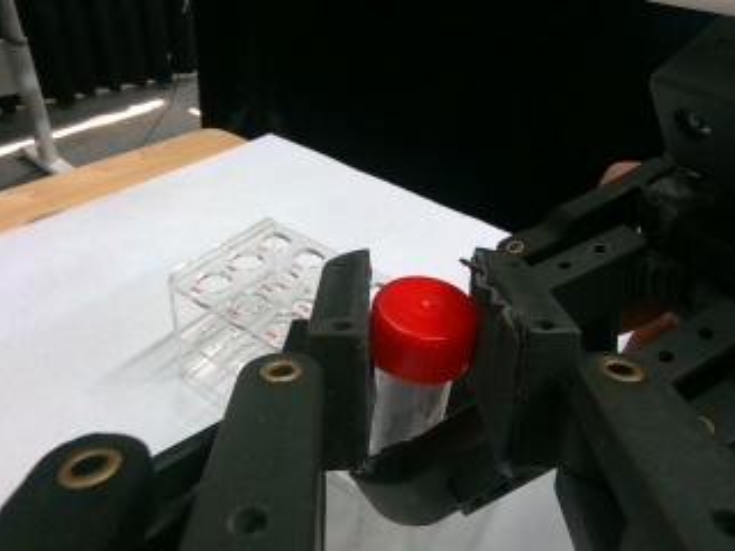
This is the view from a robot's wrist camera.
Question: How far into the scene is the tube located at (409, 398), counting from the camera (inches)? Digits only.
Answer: 3.7

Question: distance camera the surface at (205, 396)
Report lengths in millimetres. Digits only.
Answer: 284

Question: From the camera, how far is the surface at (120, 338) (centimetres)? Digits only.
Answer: 31.0

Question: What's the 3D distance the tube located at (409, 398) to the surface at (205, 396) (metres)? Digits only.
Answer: 0.219

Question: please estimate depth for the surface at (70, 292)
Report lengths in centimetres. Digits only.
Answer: 33.6

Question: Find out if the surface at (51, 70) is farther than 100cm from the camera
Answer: yep

